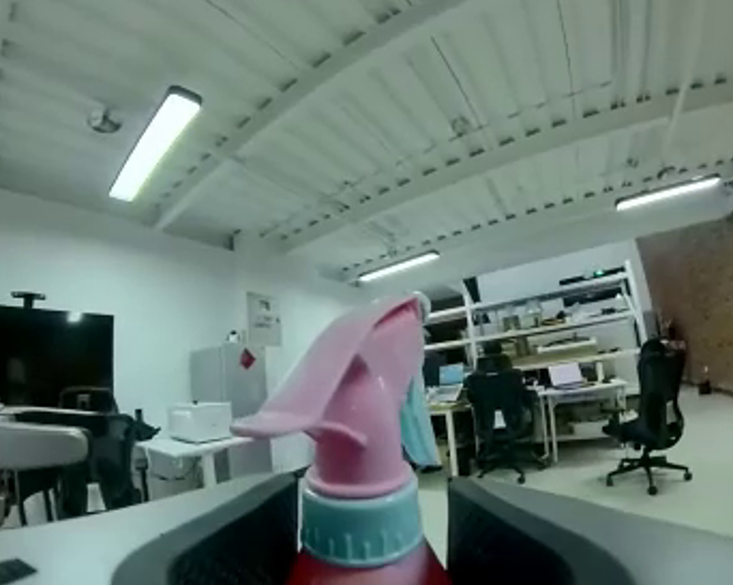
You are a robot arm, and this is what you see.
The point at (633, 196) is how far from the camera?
259.1 cm
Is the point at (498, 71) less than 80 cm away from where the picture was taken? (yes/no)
no
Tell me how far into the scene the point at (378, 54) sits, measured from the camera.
152.3 cm
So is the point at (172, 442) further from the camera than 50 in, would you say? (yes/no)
yes
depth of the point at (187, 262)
307.5 cm
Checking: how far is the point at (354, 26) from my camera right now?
151.5 cm
